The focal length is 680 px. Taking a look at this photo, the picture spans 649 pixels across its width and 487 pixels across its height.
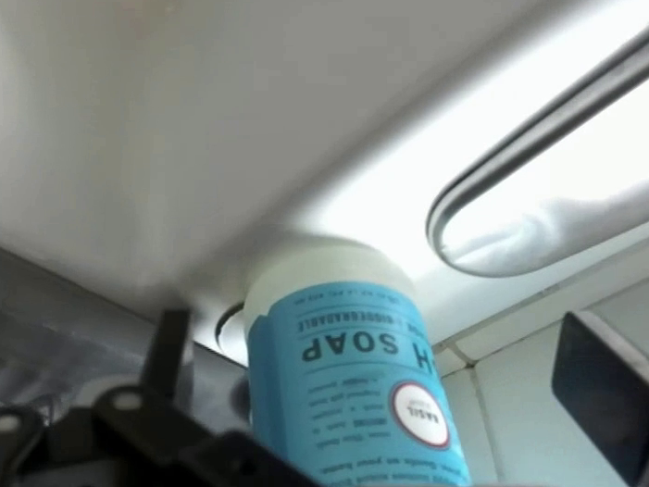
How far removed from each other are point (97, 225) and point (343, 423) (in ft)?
0.327

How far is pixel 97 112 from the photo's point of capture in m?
0.181

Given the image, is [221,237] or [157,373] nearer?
[157,373]

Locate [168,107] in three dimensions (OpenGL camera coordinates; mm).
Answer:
(-43, 37, -183)

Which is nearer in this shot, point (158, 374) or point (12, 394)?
point (158, 374)

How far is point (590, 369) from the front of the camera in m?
0.151

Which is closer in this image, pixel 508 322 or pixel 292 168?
pixel 292 168

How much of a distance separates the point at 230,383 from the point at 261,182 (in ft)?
0.285

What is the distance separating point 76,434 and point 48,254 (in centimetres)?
12.7

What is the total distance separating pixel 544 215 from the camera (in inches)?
8.62

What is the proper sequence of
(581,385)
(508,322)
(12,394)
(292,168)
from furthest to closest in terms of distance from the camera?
(508,322), (12,394), (292,168), (581,385)

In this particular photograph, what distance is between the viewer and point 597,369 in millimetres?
148

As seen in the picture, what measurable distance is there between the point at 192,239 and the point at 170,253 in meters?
0.010

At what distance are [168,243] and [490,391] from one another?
140mm

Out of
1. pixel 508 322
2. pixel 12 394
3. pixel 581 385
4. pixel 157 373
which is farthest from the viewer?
pixel 508 322

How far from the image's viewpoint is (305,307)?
0.209 m

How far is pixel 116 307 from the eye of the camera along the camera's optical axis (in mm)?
215

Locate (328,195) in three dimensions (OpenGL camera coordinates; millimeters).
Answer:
(1, 15, -212)

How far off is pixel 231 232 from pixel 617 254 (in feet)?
0.432

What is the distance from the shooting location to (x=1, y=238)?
0.696 feet

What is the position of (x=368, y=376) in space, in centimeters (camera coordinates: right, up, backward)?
(1.2, -3.7, -19.0)

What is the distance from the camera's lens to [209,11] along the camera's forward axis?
16.5 cm

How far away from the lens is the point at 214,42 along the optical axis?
17.1 cm
